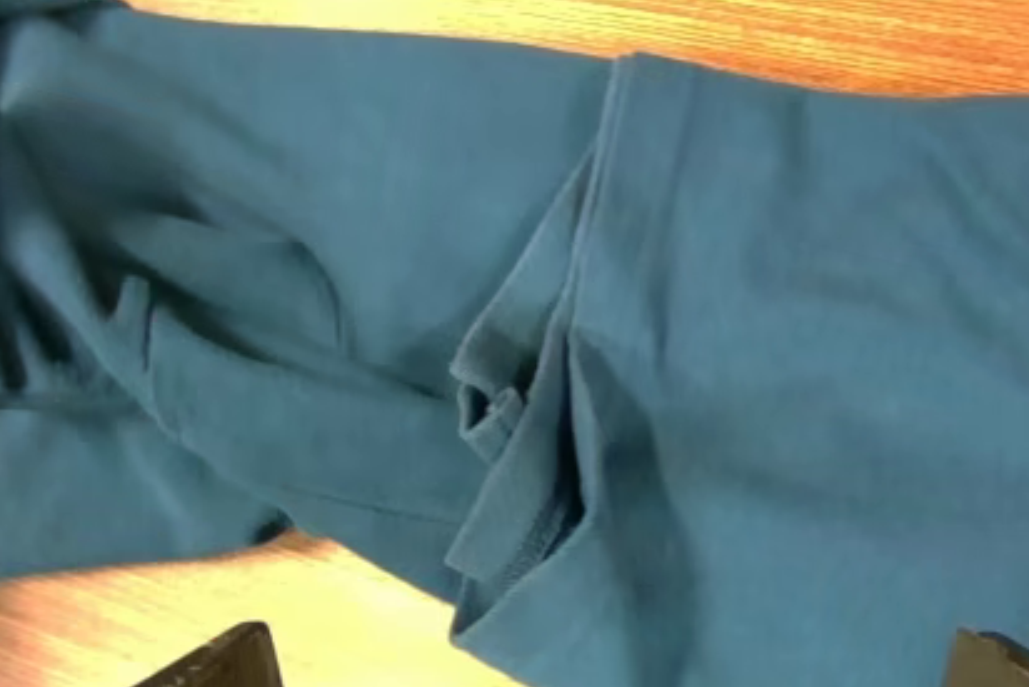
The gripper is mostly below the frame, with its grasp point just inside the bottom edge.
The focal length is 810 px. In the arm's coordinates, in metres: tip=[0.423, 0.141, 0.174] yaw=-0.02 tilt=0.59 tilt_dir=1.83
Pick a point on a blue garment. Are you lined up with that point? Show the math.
Blue garment: at (228, 243)
Where the gripper would land: (728, 550)
Offset right in the image ≈ -0.188 m
Offset up in the image ≈ 0.110 m
Image right, in the arm's axes = (cos(yaw), sin(yaw)) = (cos(-0.02), sin(-0.02)) = (1.000, -0.020)
Image up, in the arm's axes = (-sin(yaw), cos(yaw)) = (0.020, 1.000)
Move = offset right · image right + offset up · image up = -0.188 · (1.000, -0.020) + 0.110 · (0.020, 1.000) = (-0.186, 0.114) m
Target = tip + move = (0.423, 0.141) + (-0.186, 0.114) = (0.237, 0.255) m
Length of the move = √((-0.186)² + 0.114²) = 0.218 m
Lined up (within 0.02 m)? 0.218 ≥ 0.02, so no
